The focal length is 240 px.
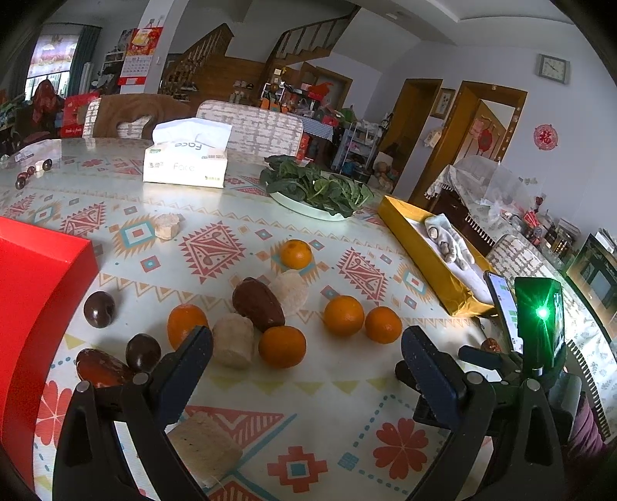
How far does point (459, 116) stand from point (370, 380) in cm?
294.4

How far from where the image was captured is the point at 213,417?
0.11 meters

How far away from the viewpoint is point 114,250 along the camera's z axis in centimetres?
17.7

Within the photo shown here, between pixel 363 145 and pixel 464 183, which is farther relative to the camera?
pixel 363 145

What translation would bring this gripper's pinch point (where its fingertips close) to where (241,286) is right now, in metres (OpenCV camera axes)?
(-0.048, -0.015, 0.039)

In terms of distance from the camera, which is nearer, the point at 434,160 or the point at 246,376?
the point at 246,376

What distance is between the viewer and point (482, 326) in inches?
10.62

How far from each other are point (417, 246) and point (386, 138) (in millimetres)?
3534

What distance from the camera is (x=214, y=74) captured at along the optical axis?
2.57 meters

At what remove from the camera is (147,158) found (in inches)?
10.44

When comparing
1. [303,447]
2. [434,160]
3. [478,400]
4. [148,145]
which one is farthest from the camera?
[434,160]

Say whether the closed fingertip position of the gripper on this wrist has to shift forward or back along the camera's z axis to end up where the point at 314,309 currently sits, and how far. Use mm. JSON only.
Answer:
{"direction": "forward", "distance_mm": 83}

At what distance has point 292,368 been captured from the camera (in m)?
0.16

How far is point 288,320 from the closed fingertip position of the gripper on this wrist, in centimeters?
6.7

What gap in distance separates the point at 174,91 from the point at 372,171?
322.4 cm

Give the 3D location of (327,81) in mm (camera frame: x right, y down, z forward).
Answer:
(367, -3244, 3418)

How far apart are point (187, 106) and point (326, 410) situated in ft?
2.97

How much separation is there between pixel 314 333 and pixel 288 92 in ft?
9.60

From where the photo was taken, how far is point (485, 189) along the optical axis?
1.12 meters

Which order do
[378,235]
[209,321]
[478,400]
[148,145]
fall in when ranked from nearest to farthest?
[478,400], [209,321], [378,235], [148,145]

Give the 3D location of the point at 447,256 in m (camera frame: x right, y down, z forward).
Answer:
(0.274, -0.006, 0.407)

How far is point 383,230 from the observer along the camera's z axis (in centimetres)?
42.5

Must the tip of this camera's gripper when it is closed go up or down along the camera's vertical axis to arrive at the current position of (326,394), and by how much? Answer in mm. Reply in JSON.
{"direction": "down", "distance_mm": 60}

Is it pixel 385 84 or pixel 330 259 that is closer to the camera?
pixel 330 259

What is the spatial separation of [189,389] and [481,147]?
3.33m

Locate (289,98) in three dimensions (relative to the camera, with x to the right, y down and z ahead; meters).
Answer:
(-0.218, -1.878, 2.289)

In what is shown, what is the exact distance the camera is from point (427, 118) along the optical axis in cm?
228.4
